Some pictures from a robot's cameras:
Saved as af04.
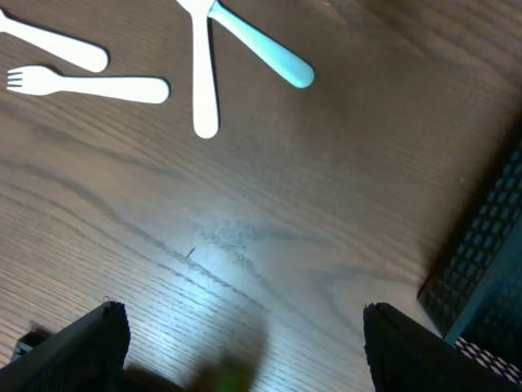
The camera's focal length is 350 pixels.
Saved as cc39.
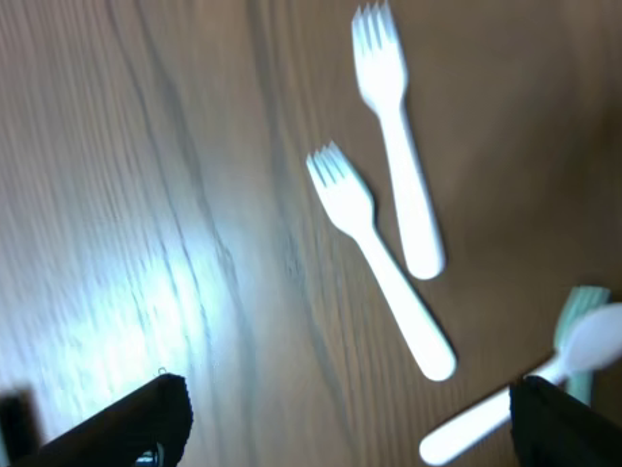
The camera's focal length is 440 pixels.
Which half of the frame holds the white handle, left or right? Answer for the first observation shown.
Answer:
left
